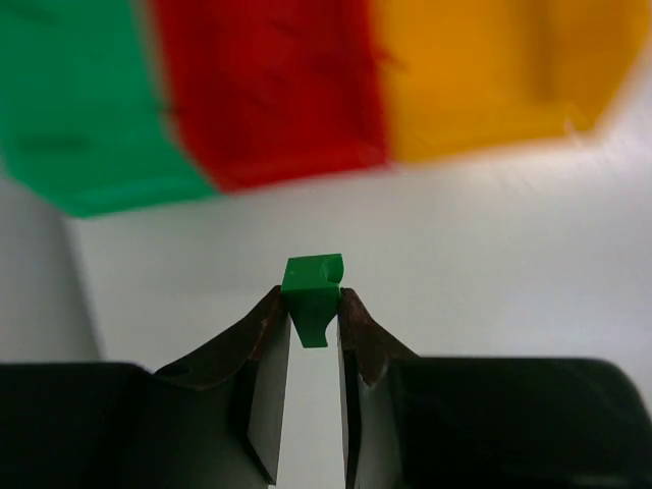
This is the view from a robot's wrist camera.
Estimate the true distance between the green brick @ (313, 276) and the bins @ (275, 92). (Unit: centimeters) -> Roughly 19.5 cm
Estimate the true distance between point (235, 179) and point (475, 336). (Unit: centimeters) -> Roughly 21.4 cm
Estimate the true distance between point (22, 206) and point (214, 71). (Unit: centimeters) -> Roughly 25.1 cm
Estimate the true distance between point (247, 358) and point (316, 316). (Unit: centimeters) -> Roughly 5.3 cm
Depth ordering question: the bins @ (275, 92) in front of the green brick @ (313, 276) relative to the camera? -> No
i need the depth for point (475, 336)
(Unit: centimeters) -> Roughly 30.9 cm
